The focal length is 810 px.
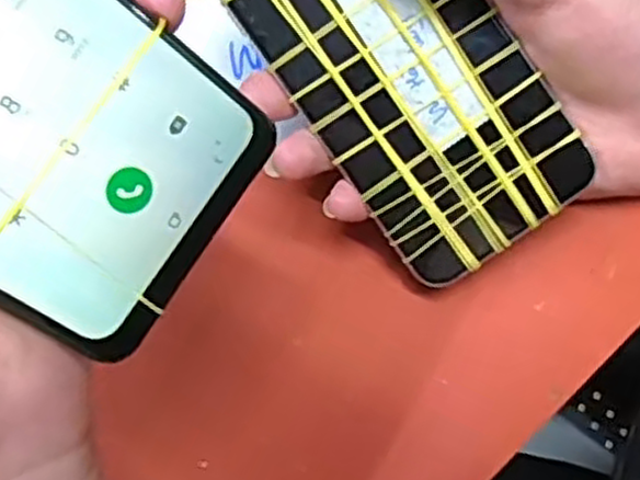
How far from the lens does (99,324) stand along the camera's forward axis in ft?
0.66

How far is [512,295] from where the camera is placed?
30.0 cm

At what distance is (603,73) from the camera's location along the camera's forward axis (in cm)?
25.9

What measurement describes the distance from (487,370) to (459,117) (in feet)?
0.30

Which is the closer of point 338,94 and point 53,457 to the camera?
point 53,457

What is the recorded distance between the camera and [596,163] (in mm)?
285

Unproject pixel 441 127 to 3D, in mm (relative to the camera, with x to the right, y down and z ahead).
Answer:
(43, -39, 279)

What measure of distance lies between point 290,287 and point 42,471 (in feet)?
0.42

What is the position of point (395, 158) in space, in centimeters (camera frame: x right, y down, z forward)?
(2.7, -2.9, 28.1)

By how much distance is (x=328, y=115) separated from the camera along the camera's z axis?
0.922 feet

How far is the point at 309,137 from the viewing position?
27.8cm

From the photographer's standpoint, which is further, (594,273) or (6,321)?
(594,273)

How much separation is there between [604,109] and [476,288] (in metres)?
0.08

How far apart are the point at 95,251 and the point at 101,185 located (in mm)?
16

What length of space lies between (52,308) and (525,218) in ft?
0.53

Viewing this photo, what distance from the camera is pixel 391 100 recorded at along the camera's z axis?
0.911ft

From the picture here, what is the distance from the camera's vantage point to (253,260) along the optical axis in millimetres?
316

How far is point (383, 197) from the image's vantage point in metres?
0.28

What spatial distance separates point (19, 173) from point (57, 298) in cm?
3.0

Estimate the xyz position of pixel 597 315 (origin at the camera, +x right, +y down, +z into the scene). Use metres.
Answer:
(0.102, 0.027, 0.295)

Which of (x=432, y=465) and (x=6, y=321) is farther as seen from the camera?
(x=432, y=465)
